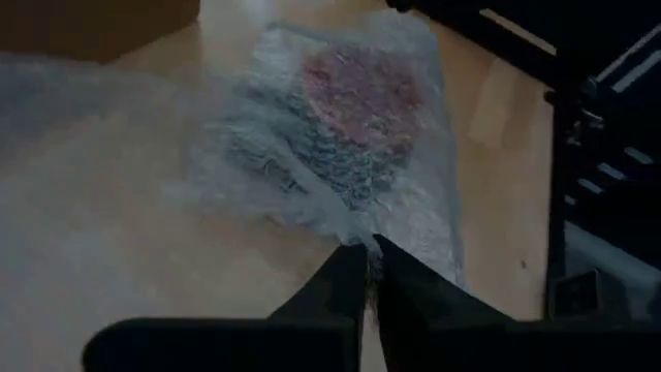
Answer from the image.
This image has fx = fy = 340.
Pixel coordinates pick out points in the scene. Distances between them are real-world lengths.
(1) Let me check the distance from the spot at (82, 137) to the spot at (31, 337).
Solution: ~5.8 in
(2) Estimate the camera's range to the spot at (213, 154).
Solution: ~11.2 in
(3) Which is the more faraway one, the spot at (312, 258) or the spot at (497, 216)?
Solution: the spot at (497, 216)
